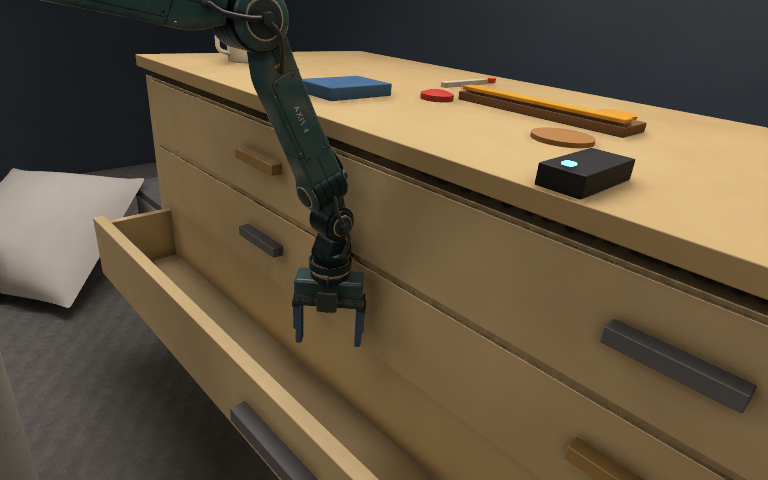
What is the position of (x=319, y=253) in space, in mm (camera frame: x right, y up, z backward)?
(-101, -21, -807)

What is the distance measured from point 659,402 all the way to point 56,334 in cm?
171.3

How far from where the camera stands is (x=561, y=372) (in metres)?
0.645

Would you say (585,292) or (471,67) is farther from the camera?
(471,67)

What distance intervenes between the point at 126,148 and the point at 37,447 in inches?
87.12

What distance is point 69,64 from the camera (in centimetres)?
271.9

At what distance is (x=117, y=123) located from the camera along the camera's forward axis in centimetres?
298.4

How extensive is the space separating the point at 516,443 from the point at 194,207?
3.298 feet

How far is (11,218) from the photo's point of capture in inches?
70.59

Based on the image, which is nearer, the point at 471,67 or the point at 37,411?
the point at 37,411

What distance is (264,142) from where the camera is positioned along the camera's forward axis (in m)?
1.025

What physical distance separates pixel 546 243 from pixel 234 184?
774 mm

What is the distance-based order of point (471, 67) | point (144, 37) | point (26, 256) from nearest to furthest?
point (26, 256) < point (471, 67) < point (144, 37)

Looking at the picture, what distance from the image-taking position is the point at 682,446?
22.09 inches

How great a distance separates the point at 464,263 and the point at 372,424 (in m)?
0.453

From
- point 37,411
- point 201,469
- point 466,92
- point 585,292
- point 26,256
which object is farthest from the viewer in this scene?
point 26,256

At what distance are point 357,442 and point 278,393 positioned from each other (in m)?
0.216

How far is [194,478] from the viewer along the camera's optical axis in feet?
3.924

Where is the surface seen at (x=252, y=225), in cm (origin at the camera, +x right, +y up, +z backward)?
(-29.2, 3.2, -115.0)

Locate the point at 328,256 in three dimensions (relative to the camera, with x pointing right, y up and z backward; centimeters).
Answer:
(-8.5, -2.5, -79.6)

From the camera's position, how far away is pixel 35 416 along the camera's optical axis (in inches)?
52.27

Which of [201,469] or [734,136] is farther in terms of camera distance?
[201,469]

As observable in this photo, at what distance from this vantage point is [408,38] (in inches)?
88.69
